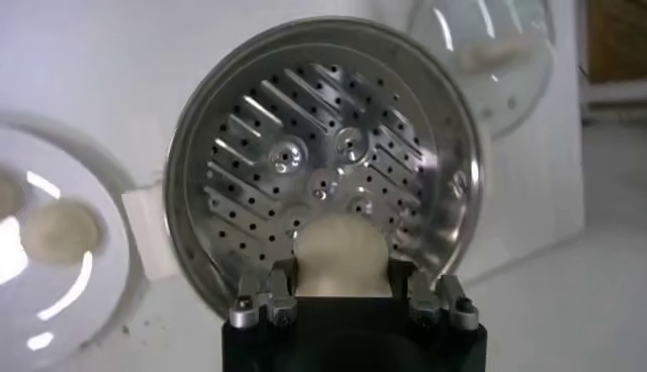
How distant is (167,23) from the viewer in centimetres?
41.9

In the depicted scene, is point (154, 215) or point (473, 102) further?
point (473, 102)

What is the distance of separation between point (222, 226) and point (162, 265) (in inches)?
2.72

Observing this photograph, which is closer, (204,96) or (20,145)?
(204,96)

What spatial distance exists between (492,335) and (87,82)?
654 millimetres

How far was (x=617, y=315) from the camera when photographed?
0.471 meters

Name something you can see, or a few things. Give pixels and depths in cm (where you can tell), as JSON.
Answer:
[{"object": "baozi", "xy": [342, 255]}, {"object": "steamer", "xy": [293, 162], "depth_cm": 34.6}]

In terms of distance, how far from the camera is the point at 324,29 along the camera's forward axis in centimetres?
27.9

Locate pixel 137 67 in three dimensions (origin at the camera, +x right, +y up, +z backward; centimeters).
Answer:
(-24.1, 15.3, -41.8)

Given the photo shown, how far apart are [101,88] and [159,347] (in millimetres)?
373

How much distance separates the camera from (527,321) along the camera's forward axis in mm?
499

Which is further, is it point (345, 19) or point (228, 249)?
point (228, 249)

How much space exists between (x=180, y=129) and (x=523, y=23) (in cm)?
58.3

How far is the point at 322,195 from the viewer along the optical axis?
0.359 m

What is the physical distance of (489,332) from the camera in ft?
1.637

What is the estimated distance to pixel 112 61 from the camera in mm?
410

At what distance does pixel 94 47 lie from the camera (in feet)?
1.320

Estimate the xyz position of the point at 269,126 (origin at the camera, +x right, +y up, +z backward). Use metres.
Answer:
(-0.058, 0.061, -0.334)
